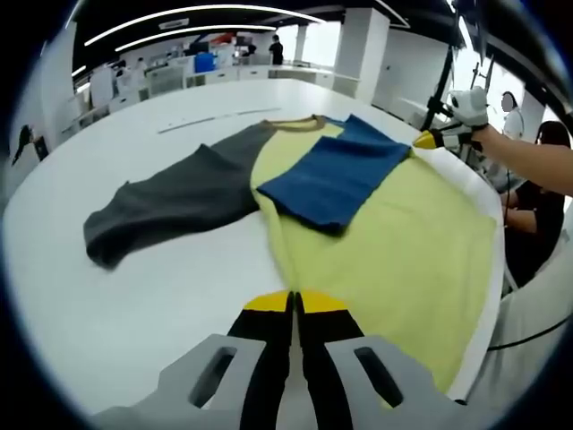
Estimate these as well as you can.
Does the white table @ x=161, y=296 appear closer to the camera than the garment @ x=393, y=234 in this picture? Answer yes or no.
yes

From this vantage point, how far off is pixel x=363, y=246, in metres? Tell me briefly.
0.158m.

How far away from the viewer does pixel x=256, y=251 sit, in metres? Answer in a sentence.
I'd say 0.148m.

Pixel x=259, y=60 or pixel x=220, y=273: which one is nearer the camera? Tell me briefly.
Closer: pixel x=220, y=273

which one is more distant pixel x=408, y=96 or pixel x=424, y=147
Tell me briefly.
Pixel x=408, y=96.

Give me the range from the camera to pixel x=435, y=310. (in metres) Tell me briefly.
0.116m from the camera.

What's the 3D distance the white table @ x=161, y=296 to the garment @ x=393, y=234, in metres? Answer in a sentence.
It comes to 0.212m.

